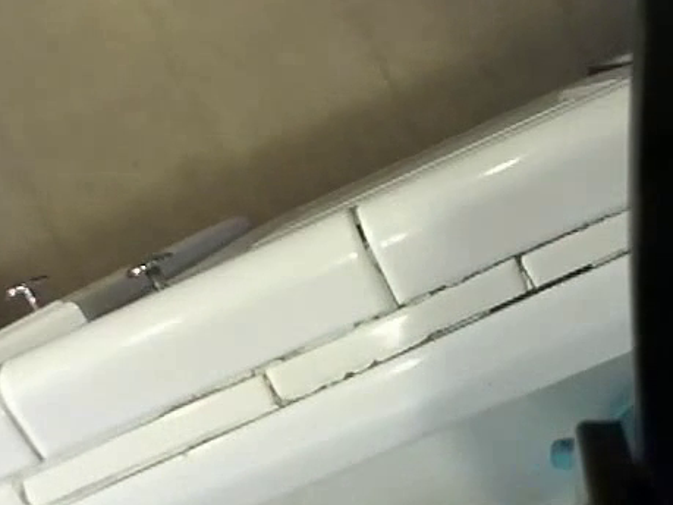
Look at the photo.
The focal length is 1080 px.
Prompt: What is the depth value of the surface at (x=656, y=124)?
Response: 0.130 m

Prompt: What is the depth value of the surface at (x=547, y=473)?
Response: 0.629 m

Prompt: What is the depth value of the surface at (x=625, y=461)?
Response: 0.145 m

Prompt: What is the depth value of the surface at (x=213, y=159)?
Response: 1.383 m

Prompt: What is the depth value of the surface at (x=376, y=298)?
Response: 0.430 m

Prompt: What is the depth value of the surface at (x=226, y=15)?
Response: 1.364 m

